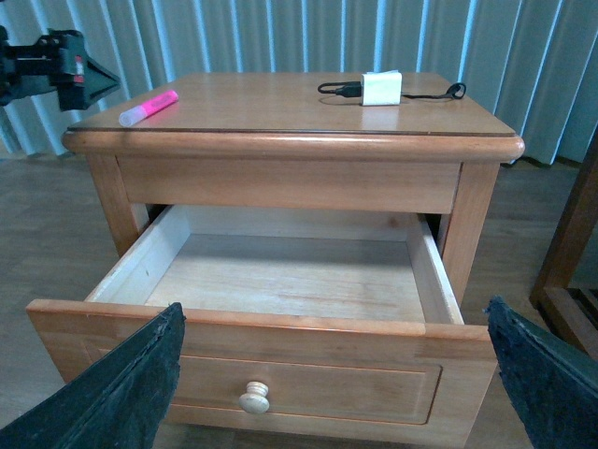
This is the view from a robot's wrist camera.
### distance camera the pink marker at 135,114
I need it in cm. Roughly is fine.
41 centimeters

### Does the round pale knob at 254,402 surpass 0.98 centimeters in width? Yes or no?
yes

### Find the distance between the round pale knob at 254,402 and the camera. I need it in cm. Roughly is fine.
29 centimeters

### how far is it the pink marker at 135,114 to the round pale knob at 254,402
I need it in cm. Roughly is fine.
32 centimeters

